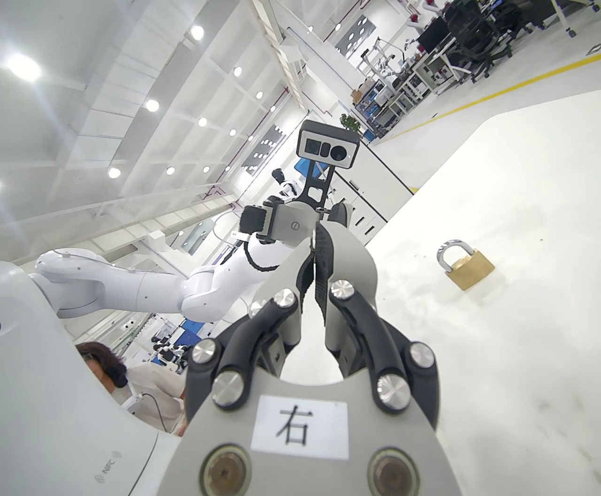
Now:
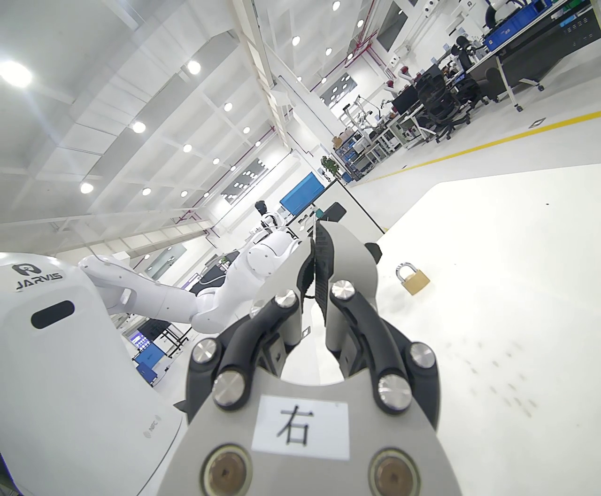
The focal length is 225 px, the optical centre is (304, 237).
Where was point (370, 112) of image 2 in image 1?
[392, 57]
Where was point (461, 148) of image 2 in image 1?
[503, 86]
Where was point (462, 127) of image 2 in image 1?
[503, 61]
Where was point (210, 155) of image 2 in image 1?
[226, 126]
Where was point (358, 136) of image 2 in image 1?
[379, 86]
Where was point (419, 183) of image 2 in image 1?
[455, 132]
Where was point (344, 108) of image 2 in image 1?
[363, 54]
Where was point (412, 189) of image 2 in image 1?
[447, 140]
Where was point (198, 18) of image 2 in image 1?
out of view
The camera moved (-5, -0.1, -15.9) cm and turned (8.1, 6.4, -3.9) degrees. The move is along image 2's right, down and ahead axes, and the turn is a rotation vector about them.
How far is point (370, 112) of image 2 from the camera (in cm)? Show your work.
Same point in image 1: (392, 57)
Lens distortion: too large to triangulate
Depth by eye ≈ 604.7 cm
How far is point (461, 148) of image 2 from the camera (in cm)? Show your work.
Same point in image 1: (503, 86)
Lens distortion: too large to triangulate
Depth by eye ≈ 298.8 cm
